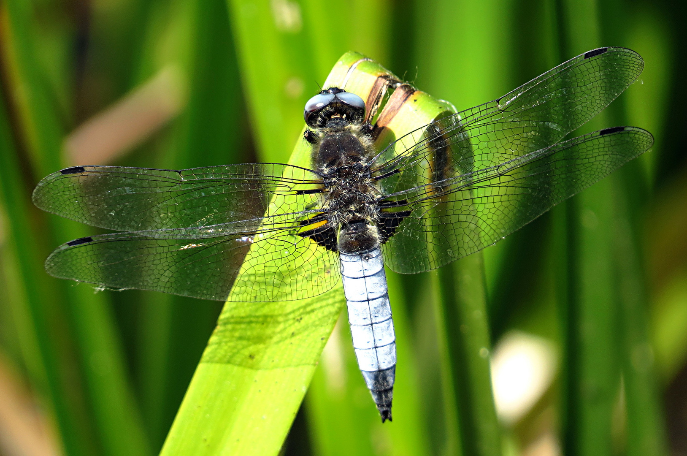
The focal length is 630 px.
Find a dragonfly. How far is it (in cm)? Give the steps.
Pixel: (350, 202)
Opposite edges: (47, 269), (648, 134)
Size in pixels = sqrt((648 - 47)^2 + (269 - 134)^2) = 616 px
Physical size ≈ 7.5 cm
Depth = focal length * physical size / size in pixels = 630 * 7.5 / 616 = 7.7 cm
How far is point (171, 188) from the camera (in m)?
0.08
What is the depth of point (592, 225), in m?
0.07
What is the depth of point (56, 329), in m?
0.09
